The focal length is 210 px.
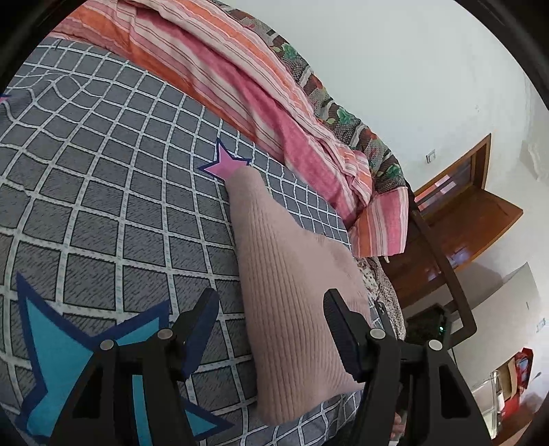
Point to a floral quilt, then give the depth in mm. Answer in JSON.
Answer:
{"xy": [343, 117], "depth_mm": 569}

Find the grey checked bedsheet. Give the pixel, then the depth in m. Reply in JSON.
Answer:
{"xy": [103, 192], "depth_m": 0.133}

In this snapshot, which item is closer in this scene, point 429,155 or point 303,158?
point 303,158

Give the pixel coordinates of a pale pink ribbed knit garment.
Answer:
[295, 295]

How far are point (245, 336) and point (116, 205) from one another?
0.158 meters

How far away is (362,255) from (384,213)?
0.154 meters

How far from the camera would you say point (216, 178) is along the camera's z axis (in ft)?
0.959

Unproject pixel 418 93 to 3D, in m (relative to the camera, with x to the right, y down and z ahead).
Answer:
(0.699, -0.686, 0.635)

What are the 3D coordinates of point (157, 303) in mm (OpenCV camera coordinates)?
(-79, 45, 126)

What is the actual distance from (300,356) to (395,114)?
1.031m

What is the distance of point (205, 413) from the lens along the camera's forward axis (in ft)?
0.342

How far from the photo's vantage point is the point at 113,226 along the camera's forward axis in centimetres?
12.7

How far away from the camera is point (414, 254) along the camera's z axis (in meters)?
0.686

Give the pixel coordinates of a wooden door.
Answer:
[467,213]

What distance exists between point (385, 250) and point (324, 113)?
1.496ft

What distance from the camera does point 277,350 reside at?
0.144 meters

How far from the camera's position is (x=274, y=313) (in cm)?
16.0

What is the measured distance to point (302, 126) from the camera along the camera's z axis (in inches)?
17.21

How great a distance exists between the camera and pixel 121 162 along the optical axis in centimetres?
16.6

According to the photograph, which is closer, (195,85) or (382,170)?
(195,85)

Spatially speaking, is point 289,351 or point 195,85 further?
point 195,85
